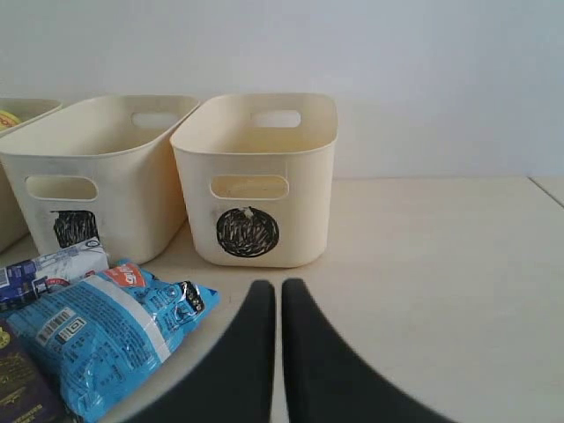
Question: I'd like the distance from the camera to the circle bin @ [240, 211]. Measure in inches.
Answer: Close to 17.7 in.

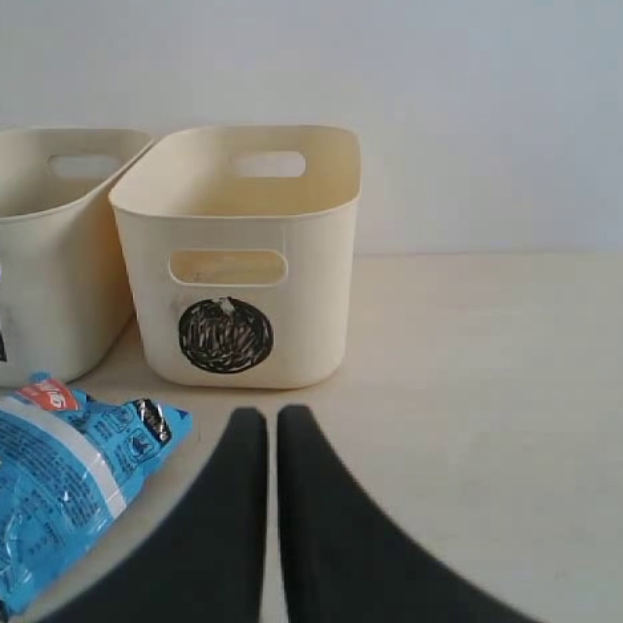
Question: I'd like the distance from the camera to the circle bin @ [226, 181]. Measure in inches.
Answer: Close to 25.6 in.

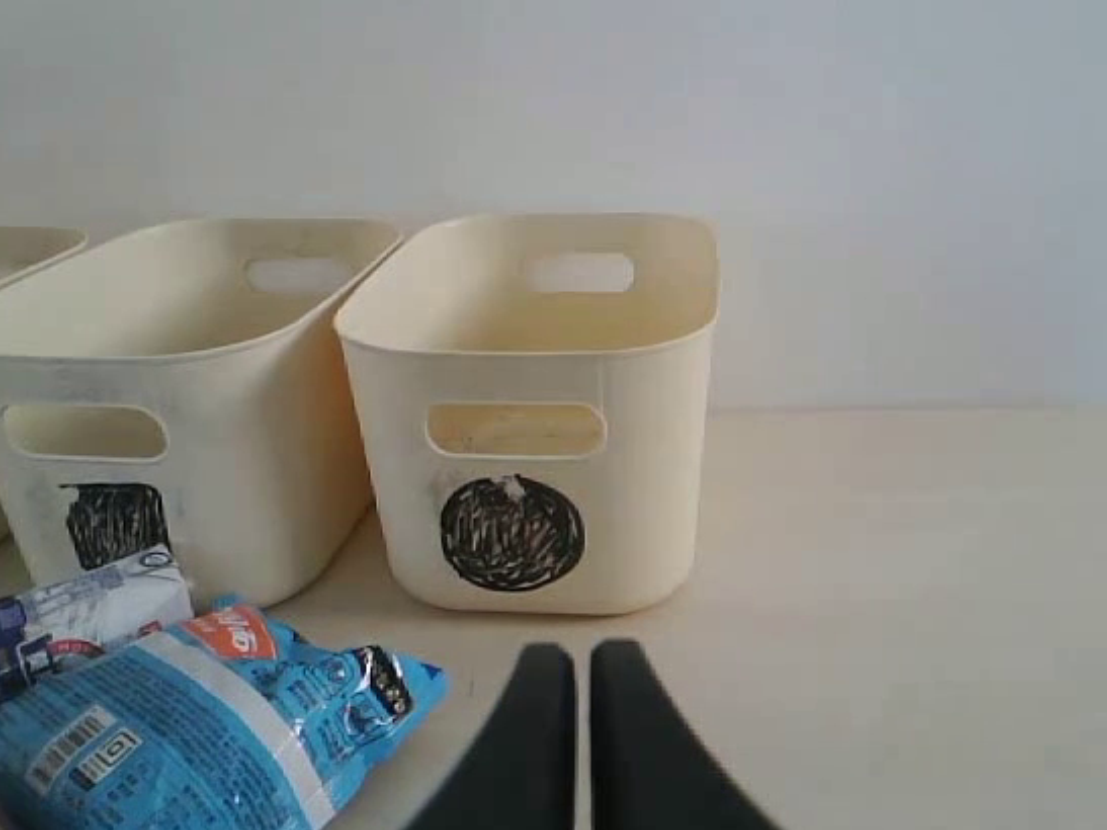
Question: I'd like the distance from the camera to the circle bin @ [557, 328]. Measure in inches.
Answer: Close to 25.8 in.

